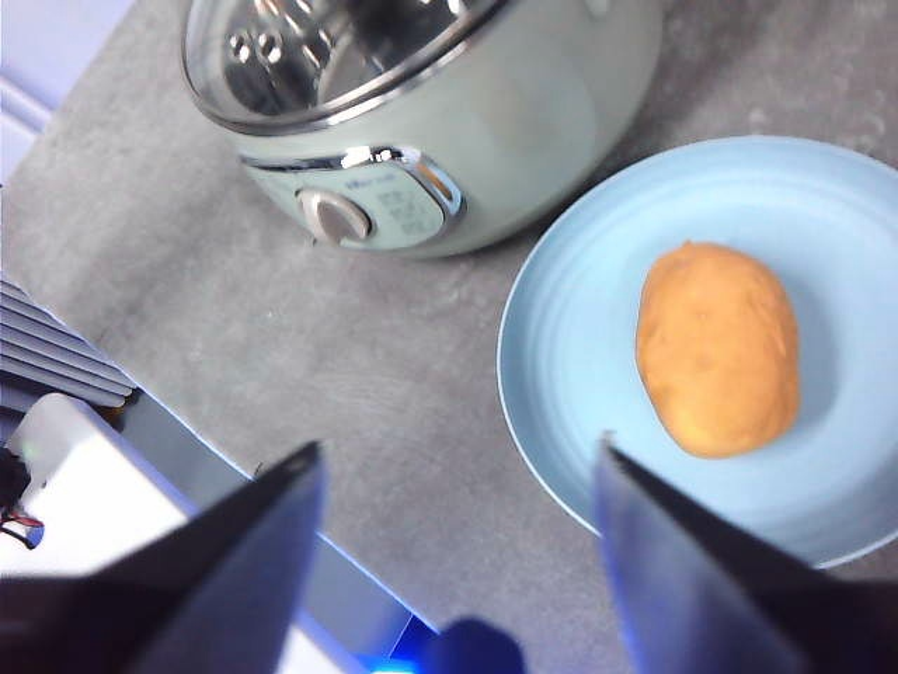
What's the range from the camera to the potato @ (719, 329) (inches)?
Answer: I'd estimate 9.4 inches.
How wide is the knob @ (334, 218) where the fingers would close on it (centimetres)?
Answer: Probably around 3.7 centimetres.
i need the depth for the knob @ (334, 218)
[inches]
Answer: The knob @ (334, 218) sits about 12.3 inches away.
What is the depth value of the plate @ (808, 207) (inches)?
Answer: Somewhere near 11.6 inches.
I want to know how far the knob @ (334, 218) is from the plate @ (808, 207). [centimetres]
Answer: Roughly 22.4 centimetres.
